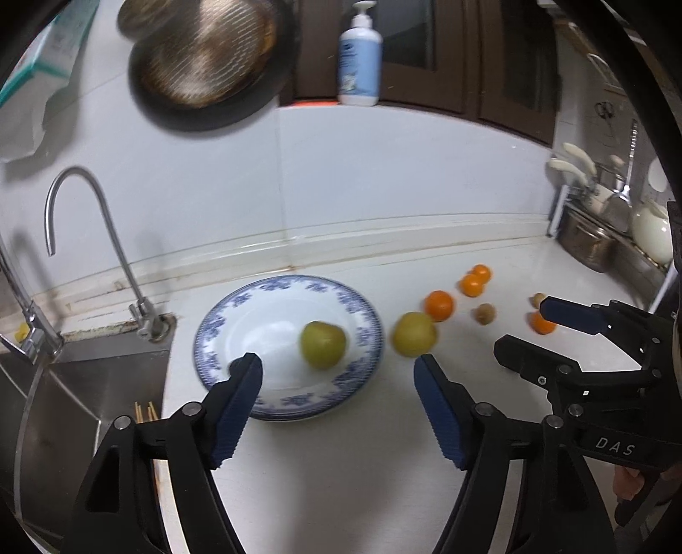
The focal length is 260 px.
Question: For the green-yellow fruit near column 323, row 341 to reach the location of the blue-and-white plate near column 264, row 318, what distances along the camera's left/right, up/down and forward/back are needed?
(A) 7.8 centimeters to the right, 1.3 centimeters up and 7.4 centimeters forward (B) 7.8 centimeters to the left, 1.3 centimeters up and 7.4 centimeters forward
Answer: (B)

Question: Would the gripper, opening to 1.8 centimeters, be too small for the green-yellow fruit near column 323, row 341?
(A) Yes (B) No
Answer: (A)

